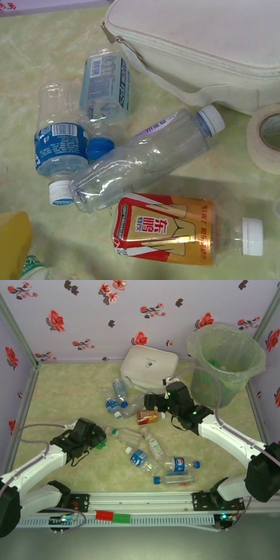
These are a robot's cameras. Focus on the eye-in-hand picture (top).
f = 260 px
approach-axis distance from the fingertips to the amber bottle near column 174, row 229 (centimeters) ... 9.5
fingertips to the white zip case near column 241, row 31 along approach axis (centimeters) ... 20.3
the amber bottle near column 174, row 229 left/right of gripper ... right
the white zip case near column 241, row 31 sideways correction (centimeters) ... right: 8.4
